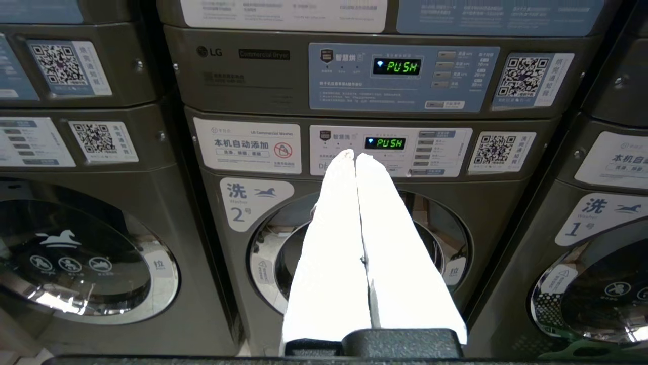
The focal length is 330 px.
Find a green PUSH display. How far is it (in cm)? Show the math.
Pixel: (391, 143)
Opposite edges: (364, 143), (405, 144)
Size in pixels = √((405 − 364)² + (144 − 143)²) = 41 px
Actual size ≈ 7.0 cm
Distance from the camera = focal length × actual size ÷ size in pixels = 330 × 7.0 ÷ 41 = 56.3 cm
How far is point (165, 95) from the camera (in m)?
0.589
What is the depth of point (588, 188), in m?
0.618
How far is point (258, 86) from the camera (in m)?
0.518
